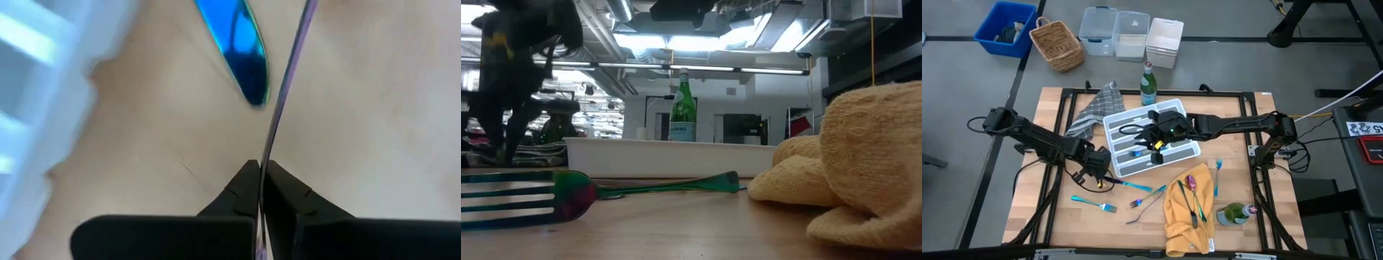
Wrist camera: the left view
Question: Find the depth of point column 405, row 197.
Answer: about 134 mm

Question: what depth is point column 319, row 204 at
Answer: about 66 mm

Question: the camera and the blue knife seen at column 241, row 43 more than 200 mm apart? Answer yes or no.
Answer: no

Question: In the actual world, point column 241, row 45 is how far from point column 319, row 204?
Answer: about 85 mm

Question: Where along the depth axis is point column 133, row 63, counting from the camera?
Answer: about 125 mm

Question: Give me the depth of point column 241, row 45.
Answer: about 118 mm

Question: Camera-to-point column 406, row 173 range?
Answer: about 131 mm

